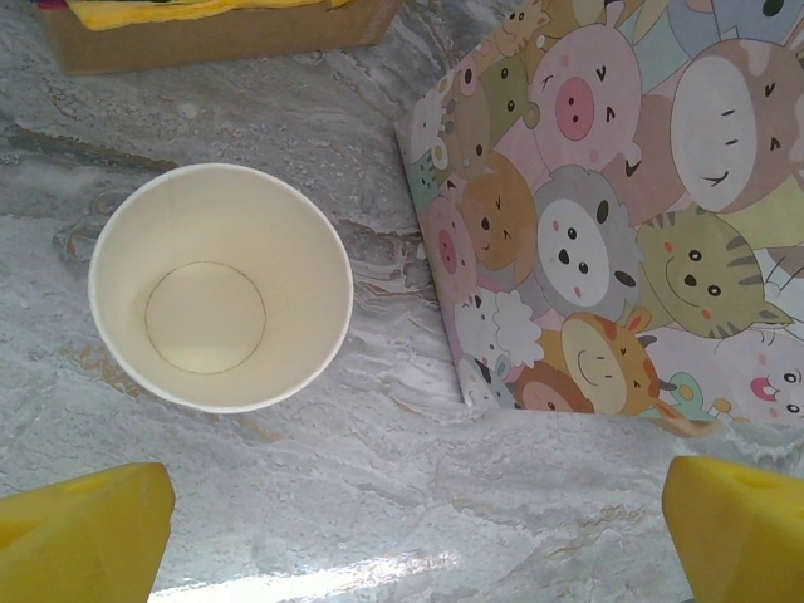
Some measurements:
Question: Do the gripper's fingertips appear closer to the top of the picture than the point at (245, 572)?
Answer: yes

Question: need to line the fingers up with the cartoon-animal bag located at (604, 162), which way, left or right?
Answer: right

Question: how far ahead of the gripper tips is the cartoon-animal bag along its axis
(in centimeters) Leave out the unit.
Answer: 14.0

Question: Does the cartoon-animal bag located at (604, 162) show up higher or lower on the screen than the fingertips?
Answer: higher

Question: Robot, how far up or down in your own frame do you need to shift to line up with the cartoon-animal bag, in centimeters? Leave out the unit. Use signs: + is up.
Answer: 3.6

